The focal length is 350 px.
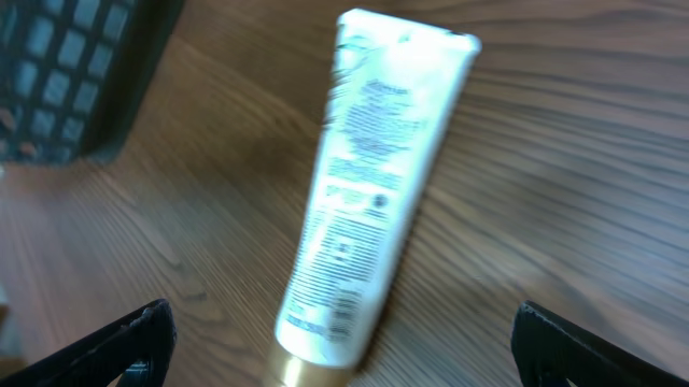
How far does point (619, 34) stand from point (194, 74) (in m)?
0.318

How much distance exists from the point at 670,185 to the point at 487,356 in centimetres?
11.1

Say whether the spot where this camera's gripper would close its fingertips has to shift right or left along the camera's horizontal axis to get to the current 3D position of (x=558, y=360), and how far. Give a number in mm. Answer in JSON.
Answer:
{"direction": "right", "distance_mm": 48}

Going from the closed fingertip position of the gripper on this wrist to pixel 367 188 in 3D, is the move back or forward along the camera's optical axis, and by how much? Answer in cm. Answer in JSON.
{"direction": "forward", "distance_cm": 8.4}

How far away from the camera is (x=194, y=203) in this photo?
0.300 m

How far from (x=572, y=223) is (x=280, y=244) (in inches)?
6.89

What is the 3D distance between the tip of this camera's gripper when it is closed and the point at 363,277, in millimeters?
85

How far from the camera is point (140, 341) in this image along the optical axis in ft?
0.260

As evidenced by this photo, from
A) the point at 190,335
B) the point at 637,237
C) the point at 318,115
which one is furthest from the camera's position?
the point at 190,335

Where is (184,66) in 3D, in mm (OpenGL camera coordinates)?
(-152, 122, -337)

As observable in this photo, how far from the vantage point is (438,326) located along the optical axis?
7.32 inches

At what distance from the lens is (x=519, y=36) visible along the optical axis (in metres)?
0.186

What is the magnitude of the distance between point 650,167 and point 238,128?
26.1cm

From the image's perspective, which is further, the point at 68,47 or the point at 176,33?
the point at 176,33

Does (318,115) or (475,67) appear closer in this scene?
(475,67)

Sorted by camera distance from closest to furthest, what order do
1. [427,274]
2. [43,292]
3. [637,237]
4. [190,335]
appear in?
[637,237] < [427,274] < [190,335] < [43,292]

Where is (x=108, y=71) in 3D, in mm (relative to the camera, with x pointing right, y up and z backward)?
(-218, 113, -323)

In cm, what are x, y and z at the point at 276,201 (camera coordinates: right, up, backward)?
(-4.7, -0.7, -25.5)

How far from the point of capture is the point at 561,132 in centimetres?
17.0

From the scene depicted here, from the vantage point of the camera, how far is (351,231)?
0.177 m

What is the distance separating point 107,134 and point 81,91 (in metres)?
0.052

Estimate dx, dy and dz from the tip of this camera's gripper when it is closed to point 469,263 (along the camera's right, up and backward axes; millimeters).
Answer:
(68, -3, -88)

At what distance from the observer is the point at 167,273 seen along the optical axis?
306 millimetres

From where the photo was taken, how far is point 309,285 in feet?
0.574

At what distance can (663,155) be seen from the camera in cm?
15.0

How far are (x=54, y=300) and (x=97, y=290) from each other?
9.6cm
